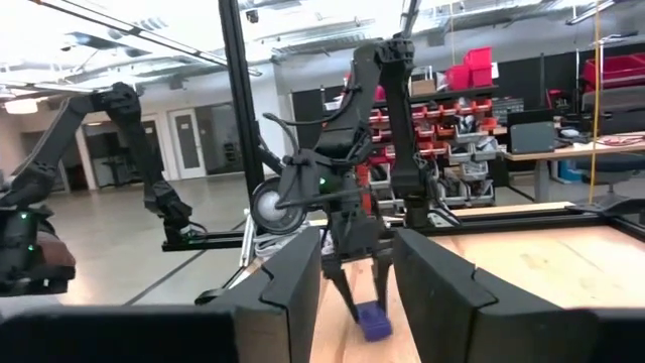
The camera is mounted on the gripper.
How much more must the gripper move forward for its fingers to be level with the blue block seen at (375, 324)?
22.1 cm

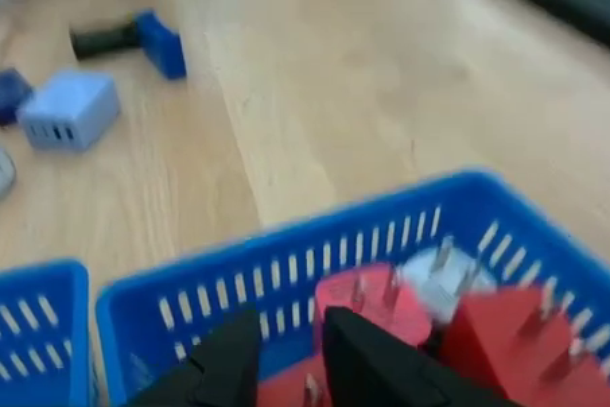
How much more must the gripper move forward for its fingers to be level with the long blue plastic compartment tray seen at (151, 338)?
3.6 cm

